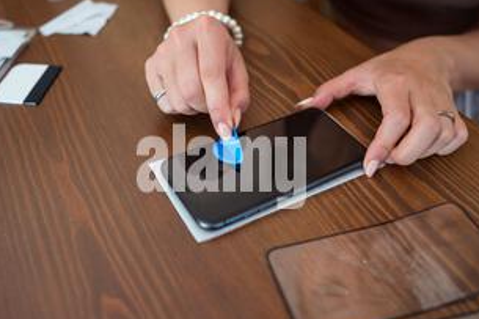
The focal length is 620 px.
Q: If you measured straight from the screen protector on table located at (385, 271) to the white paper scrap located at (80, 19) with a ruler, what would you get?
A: 15.5 in.
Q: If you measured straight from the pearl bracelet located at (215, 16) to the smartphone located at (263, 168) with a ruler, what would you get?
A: 7.1 in.
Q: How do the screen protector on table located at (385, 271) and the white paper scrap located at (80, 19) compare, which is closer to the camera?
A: The screen protector on table.
